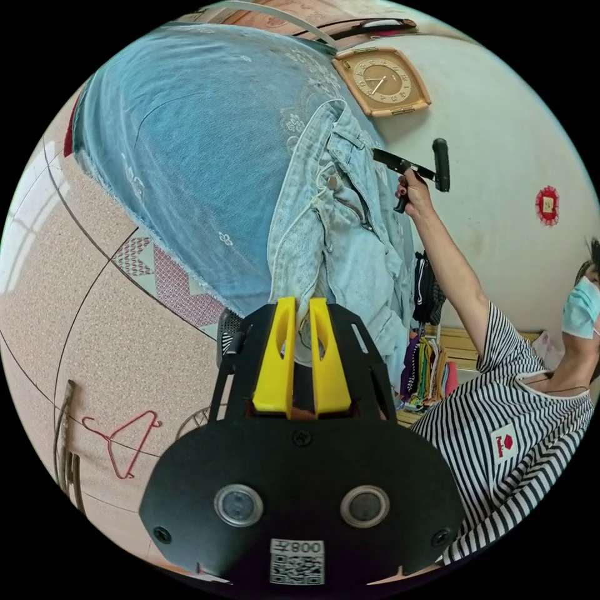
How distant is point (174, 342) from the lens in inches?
19.83

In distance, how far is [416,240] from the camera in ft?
3.179

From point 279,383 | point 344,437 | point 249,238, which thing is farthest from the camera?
point 249,238

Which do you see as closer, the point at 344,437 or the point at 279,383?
the point at 344,437

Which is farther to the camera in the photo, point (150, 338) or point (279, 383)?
point (150, 338)

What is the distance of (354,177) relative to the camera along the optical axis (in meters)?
0.260

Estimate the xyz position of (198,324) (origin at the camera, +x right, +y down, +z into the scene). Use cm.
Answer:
(-36.9, 6.4, 56.0)

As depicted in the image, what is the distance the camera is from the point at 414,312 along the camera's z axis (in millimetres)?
937

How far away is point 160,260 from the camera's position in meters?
0.446

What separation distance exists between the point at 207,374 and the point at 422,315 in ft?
3.815

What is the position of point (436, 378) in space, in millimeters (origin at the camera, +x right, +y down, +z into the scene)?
(759, 410, 773)

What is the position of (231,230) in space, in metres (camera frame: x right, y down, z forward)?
(-0.074, -0.079, 0.165)

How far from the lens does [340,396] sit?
2.54 inches

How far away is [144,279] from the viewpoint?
0.422 m

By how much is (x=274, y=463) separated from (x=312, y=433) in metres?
0.016

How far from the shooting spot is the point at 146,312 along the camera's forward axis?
431 mm

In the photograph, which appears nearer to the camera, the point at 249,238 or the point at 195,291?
the point at 249,238

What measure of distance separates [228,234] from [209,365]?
60.2 cm

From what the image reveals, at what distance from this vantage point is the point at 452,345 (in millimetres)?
1386

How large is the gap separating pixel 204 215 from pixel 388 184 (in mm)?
717

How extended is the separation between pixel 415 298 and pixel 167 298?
1129 mm

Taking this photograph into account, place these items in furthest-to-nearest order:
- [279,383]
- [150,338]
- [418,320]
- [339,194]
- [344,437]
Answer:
1. [418,320]
2. [150,338]
3. [339,194]
4. [279,383]
5. [344,437]

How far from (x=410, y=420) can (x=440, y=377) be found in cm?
94.7
